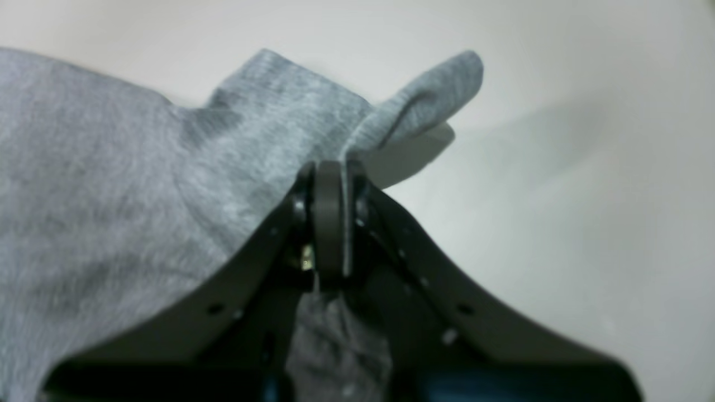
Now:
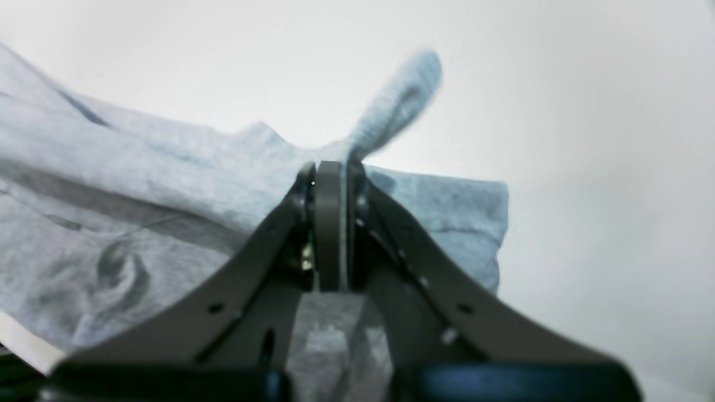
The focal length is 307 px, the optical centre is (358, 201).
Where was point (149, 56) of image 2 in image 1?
out of view
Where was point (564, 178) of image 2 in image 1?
out of view
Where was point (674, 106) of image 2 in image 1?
out of view
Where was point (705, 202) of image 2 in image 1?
out of view
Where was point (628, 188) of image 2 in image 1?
out of view
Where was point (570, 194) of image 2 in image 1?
out of view
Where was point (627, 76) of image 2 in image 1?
out of view
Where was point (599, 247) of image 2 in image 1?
out of view
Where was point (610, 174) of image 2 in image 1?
out of view
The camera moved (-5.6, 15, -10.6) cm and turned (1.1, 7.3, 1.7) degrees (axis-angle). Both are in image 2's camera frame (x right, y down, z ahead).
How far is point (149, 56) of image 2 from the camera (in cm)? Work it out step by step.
Same point in image 1: out of view, so can't triangulate
Depth by eye: about 23.6 cm
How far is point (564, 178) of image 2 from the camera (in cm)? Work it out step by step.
Same point in image 1: out of view, so can't triangulate
Depth by eye: about 23.6 cm
